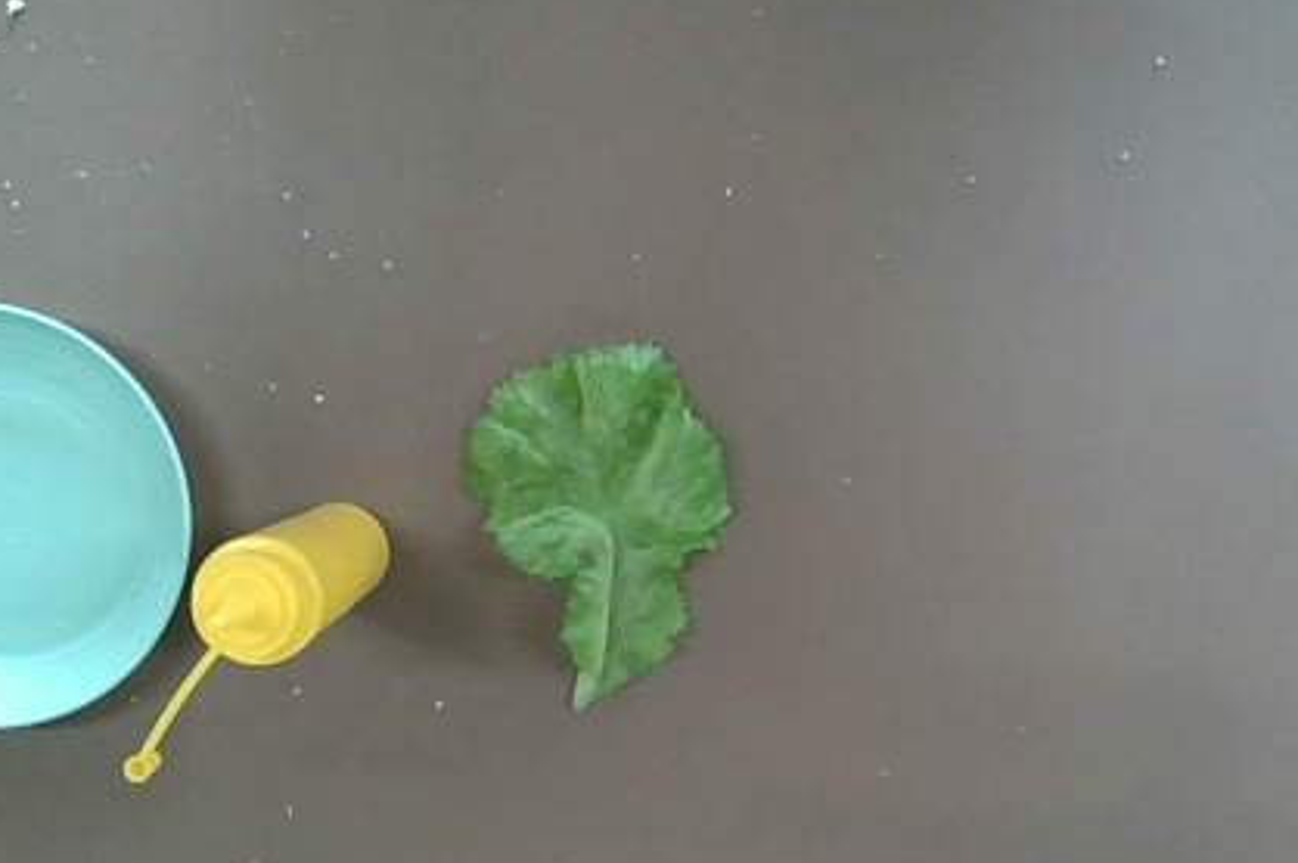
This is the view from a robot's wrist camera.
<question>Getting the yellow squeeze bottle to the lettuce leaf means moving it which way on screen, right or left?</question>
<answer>right</answer>
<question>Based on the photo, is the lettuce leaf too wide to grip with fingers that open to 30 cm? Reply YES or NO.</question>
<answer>NO</answer>
